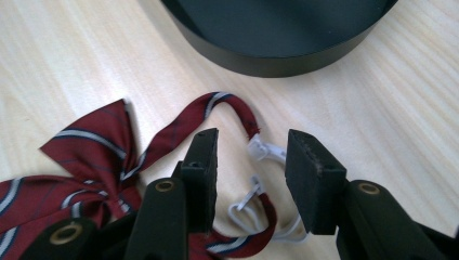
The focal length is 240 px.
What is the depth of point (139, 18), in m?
0.168
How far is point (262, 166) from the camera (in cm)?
14.5
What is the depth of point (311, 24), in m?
0.151
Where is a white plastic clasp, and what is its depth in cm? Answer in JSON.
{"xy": [265, 150], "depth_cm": 13.8}
